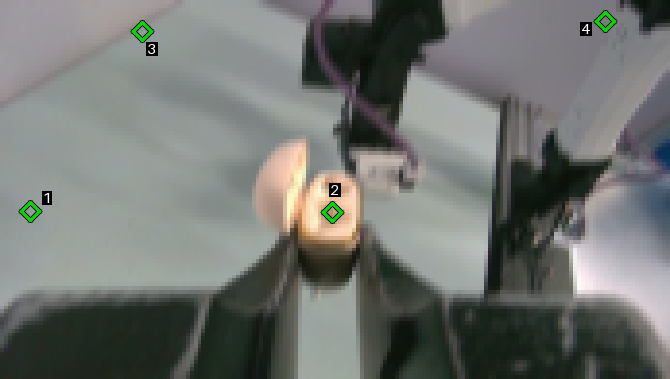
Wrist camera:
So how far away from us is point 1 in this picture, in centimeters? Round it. Around 39 centimetres.
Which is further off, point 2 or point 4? Farther: point 4
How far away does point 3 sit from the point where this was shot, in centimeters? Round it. Its depth is about 61 centimetres.
